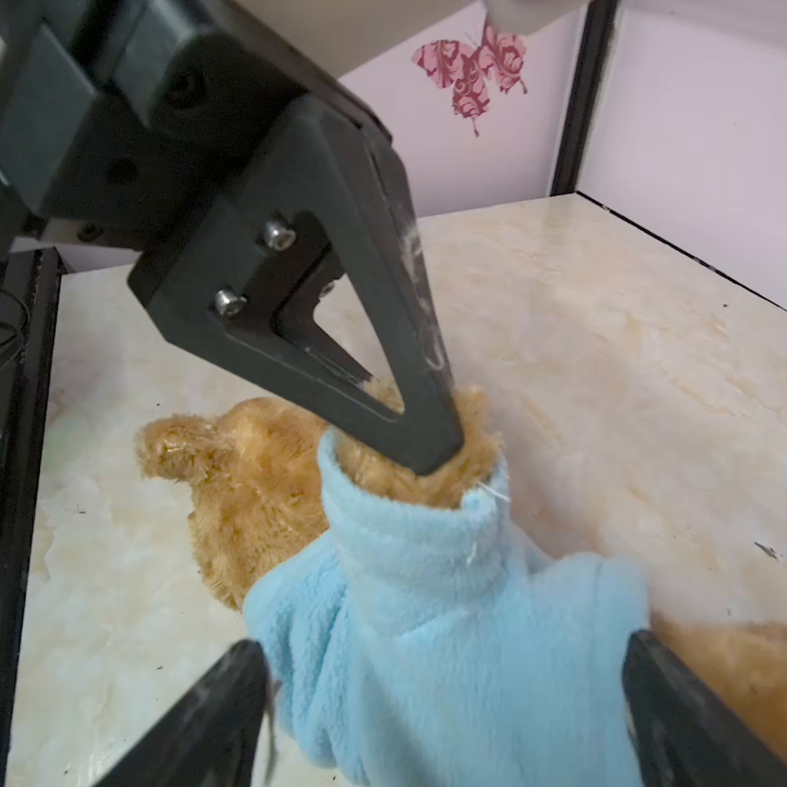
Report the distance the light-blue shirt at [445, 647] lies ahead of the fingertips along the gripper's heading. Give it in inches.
Estimated 0.6 inches.
